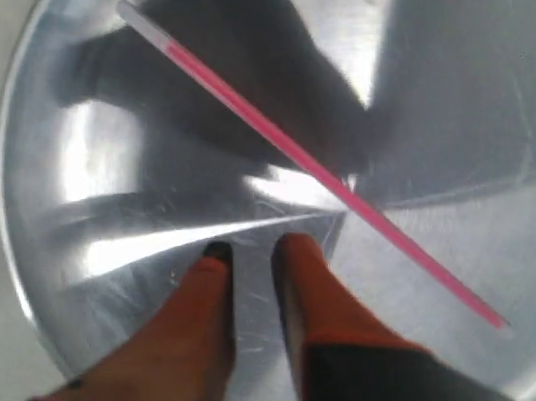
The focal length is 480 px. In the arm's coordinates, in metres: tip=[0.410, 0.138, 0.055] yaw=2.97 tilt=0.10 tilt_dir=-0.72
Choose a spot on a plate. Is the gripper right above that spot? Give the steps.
Plate: pixel (51, 169)
Spot straight below the gripper: (269, 184)
Gap right in the image ≈ -0.084 m
Gap up in the image ≈ 0.004 m
Image right, in the arm's axes = (cos(yaw), sin(yaw)) = (cos(2.97), sin(2.97)) = (-0.985, 0.171)
Image up, in the arm's axes = (-sin(yaw), cos(yaw)) = (-0.171, -0.985)
Move = gap right × image right + gap up × image up = -0.084 × (-0.985, 0.171) + 0.004 × (-0.171, -0.985) = (0.082, -0.018) m
Goal = tip + move = (0.410, 0.138) + (0.082, -0.018) = (0.492, 0.120) m
Distance to move = √(0.082² + (-0.018)²) = 0.084 m
Lined up (within 0.02 m)? 0.084 ≥ 0.02, so no
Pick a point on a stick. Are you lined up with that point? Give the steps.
Stick: pixel (303, 154)
Spot straight below the gripper: (269, 184)
Gap right in the image ≈ 0.012 m
Gap up in the image ≈ 0.012 m
Image right, in the arm's axes = (cos(yaw), sin(yaw)) = (cos(2.97), sin(2.97)) = (-0.985, 0.171)
Image up, in the arm's axes = (-sin(yaw), cos(yaw)) = (-0.171, -0.985)
Move = gap right × image right + gap up × image up = 0.012 × (-0.985, 0.171) + 0.012 × (-0.171, -0.985) = (-0.014, -0.010) m
Goal = tip + move = (0.410, 0.138) + (-0.014, -0.010) = (0.396, 0.128) m
Distance to move = √((-0.014)² + (-0.010)²) = 0.017 m
Lined up (within 0.02 m)? 0.017 < 0.02, so yes
